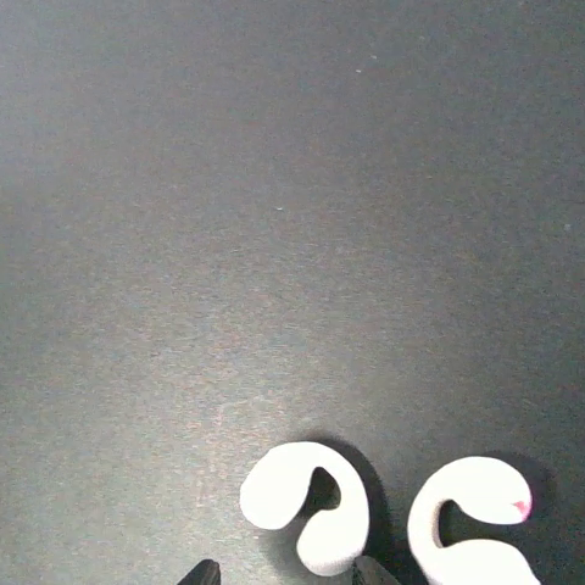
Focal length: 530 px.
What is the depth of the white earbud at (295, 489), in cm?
11.1
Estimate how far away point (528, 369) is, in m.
0.105
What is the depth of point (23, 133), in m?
0.176
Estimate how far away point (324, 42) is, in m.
0.135
